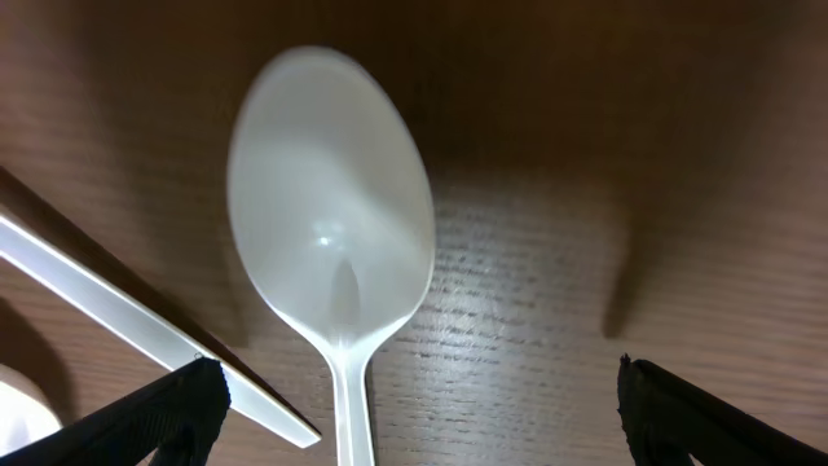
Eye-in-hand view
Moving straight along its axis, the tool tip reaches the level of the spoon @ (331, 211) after 0.8cm.
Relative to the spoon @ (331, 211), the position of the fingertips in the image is lower.
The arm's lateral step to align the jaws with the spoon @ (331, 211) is 1.6cm left.
